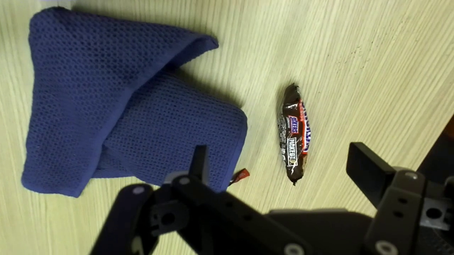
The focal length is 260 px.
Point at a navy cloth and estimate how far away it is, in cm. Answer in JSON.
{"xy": [122, 120], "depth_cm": 27.2}
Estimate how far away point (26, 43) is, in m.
0.272
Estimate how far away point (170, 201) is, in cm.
11.3
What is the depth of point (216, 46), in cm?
26.3
